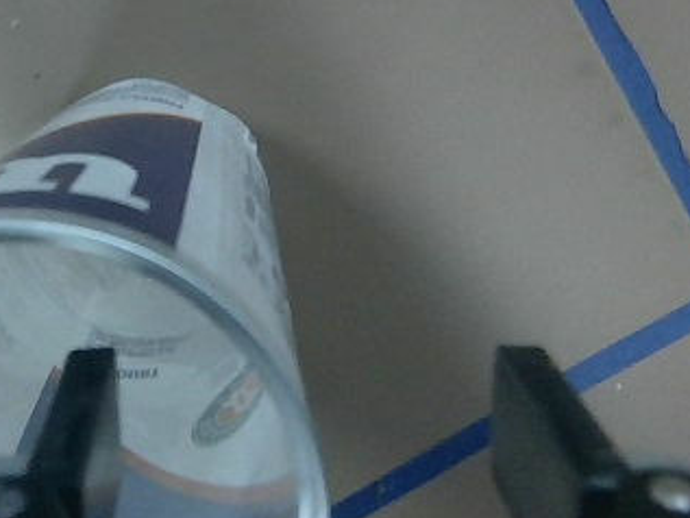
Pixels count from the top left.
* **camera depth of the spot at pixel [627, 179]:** 34.1 cm
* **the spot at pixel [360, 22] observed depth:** 31.7 cm
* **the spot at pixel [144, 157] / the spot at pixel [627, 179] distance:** 18.9 cm
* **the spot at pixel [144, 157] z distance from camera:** 20.6 cm
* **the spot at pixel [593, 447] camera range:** 12.8 cm
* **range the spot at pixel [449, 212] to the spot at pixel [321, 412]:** 8.1 cm
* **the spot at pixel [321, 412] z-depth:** 35.4 cm
